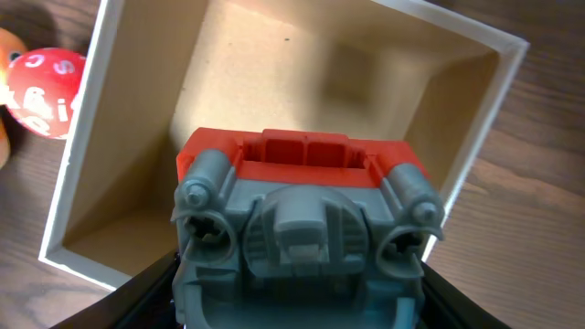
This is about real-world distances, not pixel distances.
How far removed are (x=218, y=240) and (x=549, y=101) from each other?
27.1 cm

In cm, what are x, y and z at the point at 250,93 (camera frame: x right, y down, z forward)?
(-3.1, -5.5, 23.5)

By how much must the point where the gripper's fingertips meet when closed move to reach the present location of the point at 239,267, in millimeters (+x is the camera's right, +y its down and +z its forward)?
(-11, -12, -30)

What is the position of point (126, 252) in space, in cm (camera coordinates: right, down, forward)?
(-10.3, 5.6, 18.5)

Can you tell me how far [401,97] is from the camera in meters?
0.227

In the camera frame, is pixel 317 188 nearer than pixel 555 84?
Yes

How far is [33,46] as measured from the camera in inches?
9.60

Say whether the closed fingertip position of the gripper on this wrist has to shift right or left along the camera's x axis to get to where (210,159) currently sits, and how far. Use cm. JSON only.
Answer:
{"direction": "left", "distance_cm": 1.8}

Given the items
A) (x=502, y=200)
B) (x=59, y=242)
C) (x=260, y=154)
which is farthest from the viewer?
(x=502, y=200)

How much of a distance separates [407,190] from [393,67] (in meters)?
0.187

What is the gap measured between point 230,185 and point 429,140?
153 mm

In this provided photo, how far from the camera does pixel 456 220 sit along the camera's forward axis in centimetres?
24.0

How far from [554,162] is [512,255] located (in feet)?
0.264

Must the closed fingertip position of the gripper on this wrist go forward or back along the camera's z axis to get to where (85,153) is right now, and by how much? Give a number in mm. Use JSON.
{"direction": "forward", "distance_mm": 58}

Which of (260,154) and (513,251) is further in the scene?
(513,251)

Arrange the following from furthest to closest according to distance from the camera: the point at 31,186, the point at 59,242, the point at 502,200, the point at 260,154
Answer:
1. the point at 31,186
2. the point at 502,200
3. the point at 59,242
4. the point at 260,154

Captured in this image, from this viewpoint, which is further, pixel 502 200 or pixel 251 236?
pixel 502 200

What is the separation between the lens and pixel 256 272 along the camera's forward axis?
6.5 centimetres

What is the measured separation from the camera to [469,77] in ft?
0.517

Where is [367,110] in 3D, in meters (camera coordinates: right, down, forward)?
(0.061, -0.041, 0.230)

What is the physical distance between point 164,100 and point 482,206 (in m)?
0.261

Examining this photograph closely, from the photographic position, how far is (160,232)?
22.4cm

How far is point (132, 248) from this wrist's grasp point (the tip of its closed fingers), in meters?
0.142

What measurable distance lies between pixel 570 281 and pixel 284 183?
29.8 centimetres

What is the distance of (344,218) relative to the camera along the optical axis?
61 mm

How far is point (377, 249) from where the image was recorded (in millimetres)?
63

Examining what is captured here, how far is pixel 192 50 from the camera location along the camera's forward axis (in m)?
0.231
